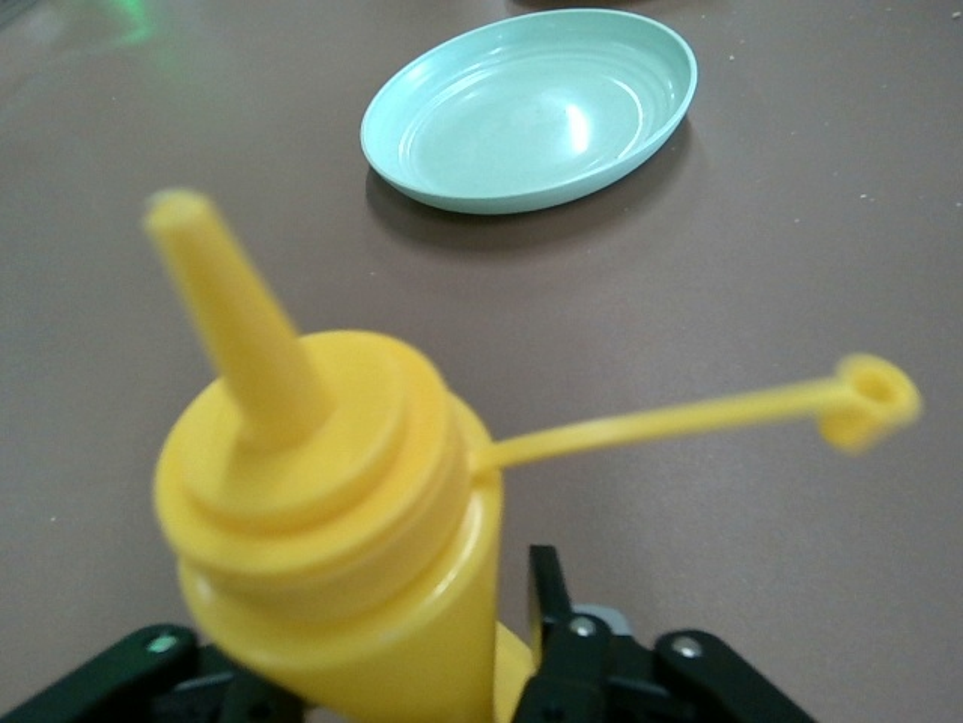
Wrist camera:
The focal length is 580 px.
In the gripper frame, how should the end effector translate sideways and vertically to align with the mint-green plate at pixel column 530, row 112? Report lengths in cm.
The in-plane displacement from the gripper axis to the mint-green plate at pixel column 530, row 112 amounts to 4.1 centimeters to the right and 19.3 centimeters up.
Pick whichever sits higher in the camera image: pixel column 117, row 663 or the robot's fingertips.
In the camera image, the robot's fingertips appear higher than pixel column 117, row 663.
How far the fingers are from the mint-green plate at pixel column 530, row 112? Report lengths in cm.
About 29.9 centimeters from the mint-green plate at pixel column 530, row 112.
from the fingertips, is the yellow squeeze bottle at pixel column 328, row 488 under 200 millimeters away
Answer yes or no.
yes
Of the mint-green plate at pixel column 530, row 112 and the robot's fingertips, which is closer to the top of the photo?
The mint-green plate at pixel column 530, row 112 is closer to the top edge than the robot's fingertips.
